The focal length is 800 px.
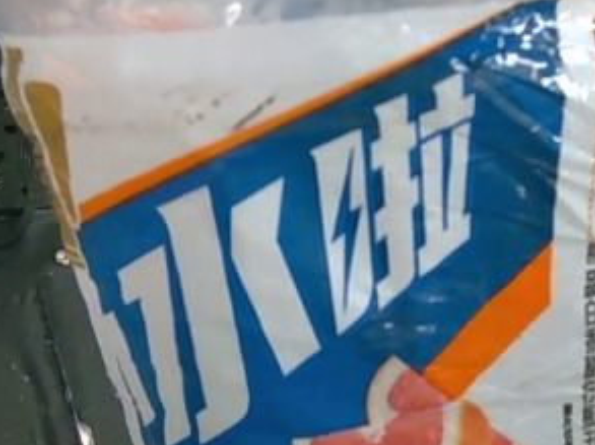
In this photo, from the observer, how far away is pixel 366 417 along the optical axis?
0.214 feet

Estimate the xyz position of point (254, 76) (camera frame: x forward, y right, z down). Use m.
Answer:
(0.062, -0.003, -0.011)

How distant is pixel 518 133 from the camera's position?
0.060 m

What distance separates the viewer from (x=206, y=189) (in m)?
0.064

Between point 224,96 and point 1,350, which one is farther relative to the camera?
point 1,350

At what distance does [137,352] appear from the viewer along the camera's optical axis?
71 mm

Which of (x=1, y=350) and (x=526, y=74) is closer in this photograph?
(x=526, y=74)

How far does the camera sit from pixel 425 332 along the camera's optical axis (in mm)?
63

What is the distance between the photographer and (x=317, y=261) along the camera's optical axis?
63 millimetres

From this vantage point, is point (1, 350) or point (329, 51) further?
point (1, 350)

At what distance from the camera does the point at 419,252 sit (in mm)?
62

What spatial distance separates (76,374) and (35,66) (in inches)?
14.79

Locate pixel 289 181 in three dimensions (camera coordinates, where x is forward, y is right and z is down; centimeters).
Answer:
(6.2, 0.0, -0.3)

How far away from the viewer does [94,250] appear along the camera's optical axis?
7.0cm

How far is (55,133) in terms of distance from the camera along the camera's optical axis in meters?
0.068

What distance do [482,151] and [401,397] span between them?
21 mm

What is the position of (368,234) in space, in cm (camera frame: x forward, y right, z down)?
(6.2, 0.6, 0.1)

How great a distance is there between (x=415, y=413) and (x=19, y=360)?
1.253 ft

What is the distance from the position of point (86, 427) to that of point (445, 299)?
0.375 m
